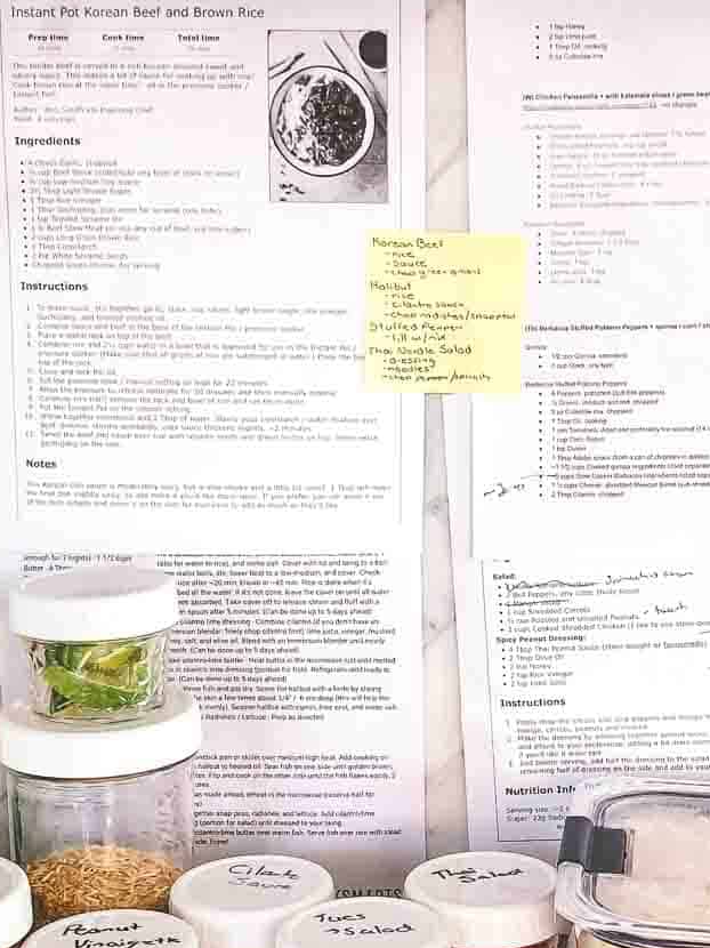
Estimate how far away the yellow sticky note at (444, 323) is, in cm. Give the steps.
Endpoints: (443, 231), (443, 395)
Physical span ≈ 10.7 cm
Apparent span = 395 - 231 = 164 px
Focal length ≈ 1600 px
Distance = focal length × physical span / apparent span = 1600 × 10.7 / 164 = 104.4 cm
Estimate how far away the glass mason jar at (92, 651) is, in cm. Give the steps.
Endpoints: (8, 620), (177, 620)
Physical span ≈ 9.9 cm
Apparent span = 177 - 8 = 169 px
Distance = focal length × physical span / apparent span = 1600 × 9.9 / 169 = 93.7 cm
